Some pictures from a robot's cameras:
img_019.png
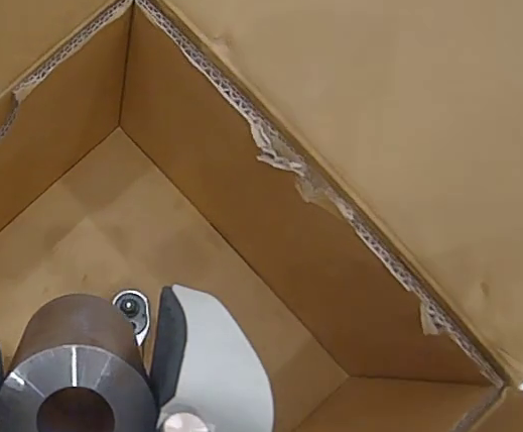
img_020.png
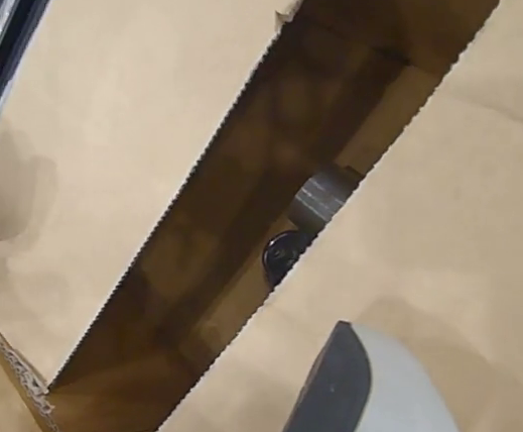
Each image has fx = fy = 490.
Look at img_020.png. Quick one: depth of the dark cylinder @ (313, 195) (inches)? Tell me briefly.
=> The camera is 11.5 inches from the dark cylinder @ (313, 195).
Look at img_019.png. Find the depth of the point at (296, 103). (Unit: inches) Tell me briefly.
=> The depth is 11.4 inches.
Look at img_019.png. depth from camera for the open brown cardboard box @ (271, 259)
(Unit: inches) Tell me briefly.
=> 15.3 inches.
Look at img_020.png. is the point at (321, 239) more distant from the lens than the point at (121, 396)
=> No.
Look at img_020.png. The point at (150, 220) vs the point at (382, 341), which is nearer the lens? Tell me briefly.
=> The point at (382, 341) is closer.
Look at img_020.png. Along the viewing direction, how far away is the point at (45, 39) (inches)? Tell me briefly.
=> I'd say 9.3 inches.
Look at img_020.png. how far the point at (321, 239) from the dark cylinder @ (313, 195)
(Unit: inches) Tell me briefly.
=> Around 5.8 inches.
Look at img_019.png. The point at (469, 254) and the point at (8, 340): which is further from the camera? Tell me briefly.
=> The more distant is the point at (8, 340).
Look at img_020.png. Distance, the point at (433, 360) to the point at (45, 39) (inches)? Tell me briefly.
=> About 8.5 inches, straight-line.
